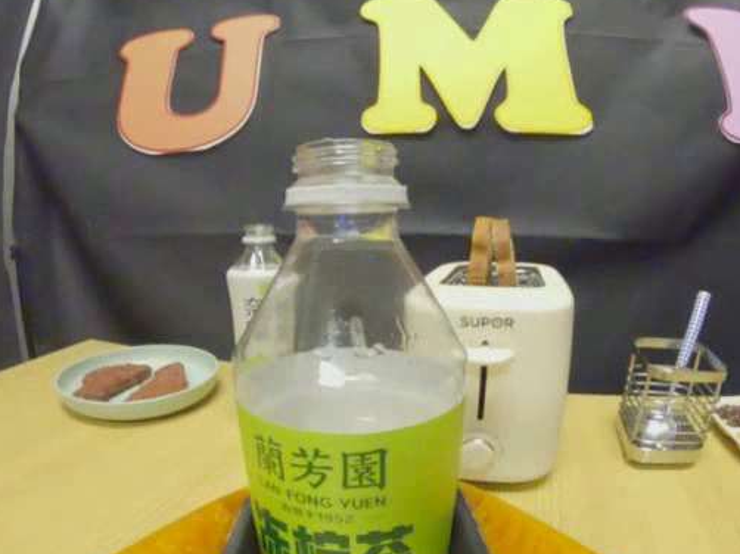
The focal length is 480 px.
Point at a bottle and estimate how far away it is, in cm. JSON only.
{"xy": [348, 361], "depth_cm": 11.3}
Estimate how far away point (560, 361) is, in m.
0.336
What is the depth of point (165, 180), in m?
0.692
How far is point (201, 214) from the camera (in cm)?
68.9
